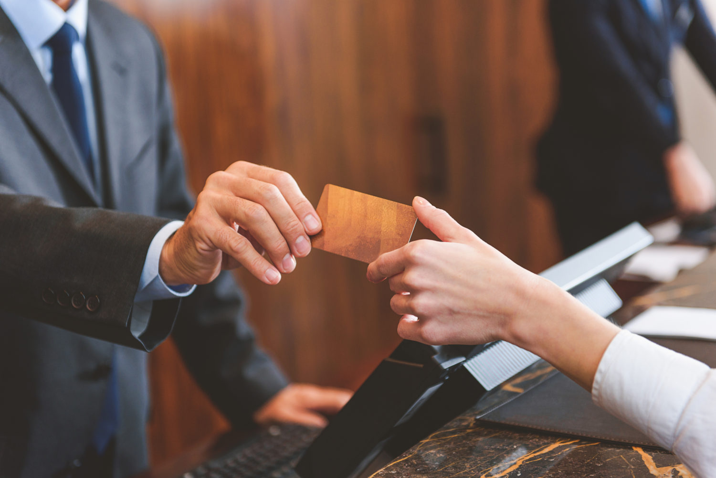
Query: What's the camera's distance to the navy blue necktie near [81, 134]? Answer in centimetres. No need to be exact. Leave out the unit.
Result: 114
